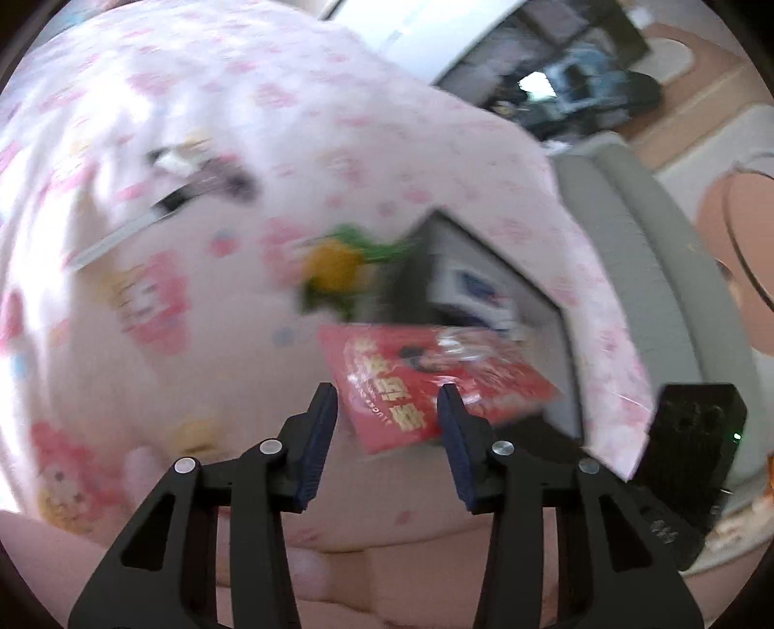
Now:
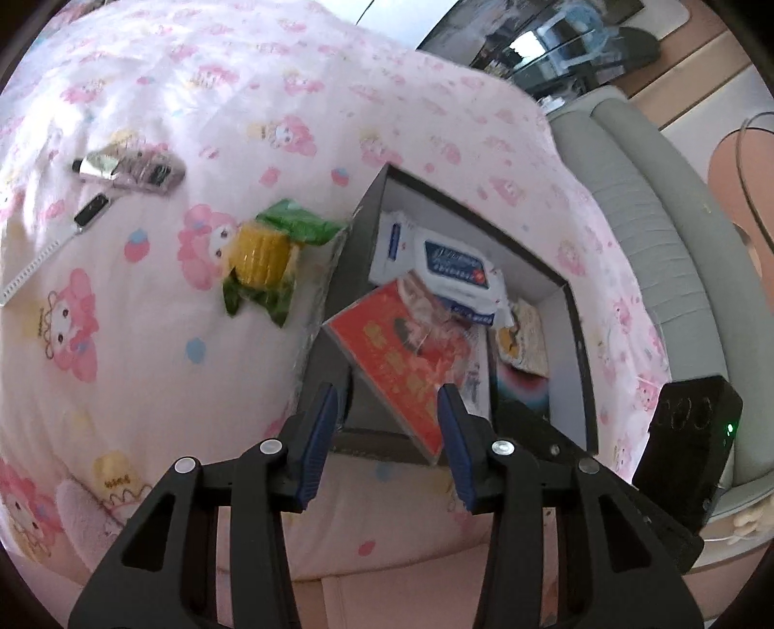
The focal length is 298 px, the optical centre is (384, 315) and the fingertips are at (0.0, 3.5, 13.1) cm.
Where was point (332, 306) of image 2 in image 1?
[396, 311]
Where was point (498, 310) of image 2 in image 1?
[510, 327]
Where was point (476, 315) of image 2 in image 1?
[492, 330]
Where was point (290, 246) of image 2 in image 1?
[360, 262]
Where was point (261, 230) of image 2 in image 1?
[340, 248]
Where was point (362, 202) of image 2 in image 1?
[413, 234]
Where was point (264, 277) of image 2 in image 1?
[340, 285]
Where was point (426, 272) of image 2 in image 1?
[457, 293]
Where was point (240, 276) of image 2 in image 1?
[320, 282]
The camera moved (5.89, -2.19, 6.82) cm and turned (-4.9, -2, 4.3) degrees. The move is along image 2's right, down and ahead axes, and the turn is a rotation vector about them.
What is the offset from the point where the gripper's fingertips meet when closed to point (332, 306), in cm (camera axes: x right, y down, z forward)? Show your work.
Match in image 1: (396, 311)
Lens distortion: small
Without the rotation = (396, 311) rotated by (4.9, 2, -4.3) degrees = (405, 284)
Parallax in x = 405 - 332 = 73 px
Pixels from centre = 405 - 384 = 21 px
Depth = (focal length * move right - pixels from centre * move ahead) / parallax = (298 * 5.89 - 21 * 6.82) / 73 = (1755.22 - 143.22) / 73 = 1612 / 73 = 22.1 cm
Right of the camera = (x - centre x) * depth / focal length = (332 - 384) * 22.1 / 298 = -3.9 cm
Down from the camera = (y - centre y) * depth / focal length = (306 - 315) * 22.1 / 298 = -0.7 cm
Offset = (right, down, depth) - fingertips = (-3.9, -0.7, 22.1) - (0.0, 3.5, 13.1) = (-3.9, -4.2, 9.0) cm
Would the fingertips close on that exact spot? no
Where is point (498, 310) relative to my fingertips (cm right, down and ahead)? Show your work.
Match in image 1: (510, 327)
Lens distortion: too large to triangulate
Depth: about 28.9 cm
Right of the camera: about 11.6 cm
Down from the camera: about -0.4 cm
Offset = (right, down, depth) - fingertips = (11.6, -0.4, 28.9) - (0.0, 3.5, 13.1) = (11.6, -3.9, 15.8) cm
Would the fingertips close on that exact spot? no
